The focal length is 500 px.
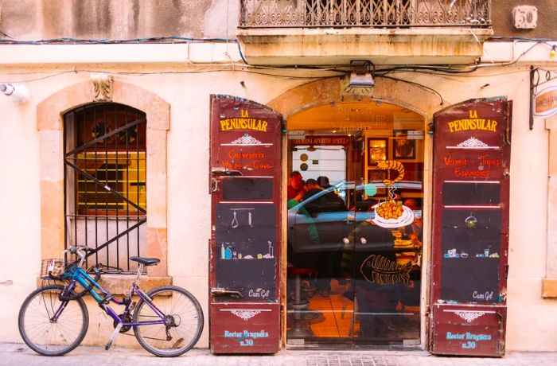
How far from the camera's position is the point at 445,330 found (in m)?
6.27

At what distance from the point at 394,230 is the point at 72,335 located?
179 inches

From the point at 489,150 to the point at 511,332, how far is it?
2.42 metres

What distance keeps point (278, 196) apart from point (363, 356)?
2.30 meters

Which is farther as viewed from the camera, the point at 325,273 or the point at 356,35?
the point at 325,273

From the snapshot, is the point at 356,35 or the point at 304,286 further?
the point at 304,286

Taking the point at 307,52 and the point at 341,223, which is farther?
the point at 341,223

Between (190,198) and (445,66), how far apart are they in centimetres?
375

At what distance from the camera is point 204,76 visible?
663 cm

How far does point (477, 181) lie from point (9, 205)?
20.3 feet

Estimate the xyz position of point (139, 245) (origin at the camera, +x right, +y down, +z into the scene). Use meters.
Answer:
(-1.93, 0.87, 6.96)

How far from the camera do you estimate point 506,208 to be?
20.2 ft

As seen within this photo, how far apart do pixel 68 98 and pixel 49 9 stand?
1268mm

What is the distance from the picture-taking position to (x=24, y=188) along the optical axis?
684 centimetres

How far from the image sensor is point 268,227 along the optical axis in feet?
20.6

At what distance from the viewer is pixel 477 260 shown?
6215mm

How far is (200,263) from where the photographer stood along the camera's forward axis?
6.70m

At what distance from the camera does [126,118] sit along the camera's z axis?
6.93 metres

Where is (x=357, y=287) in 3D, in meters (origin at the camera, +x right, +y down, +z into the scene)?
(1.10, 1.46, 6.98)

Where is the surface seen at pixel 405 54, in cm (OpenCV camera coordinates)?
(149, -151, 588)

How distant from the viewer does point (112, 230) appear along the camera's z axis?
7031mm
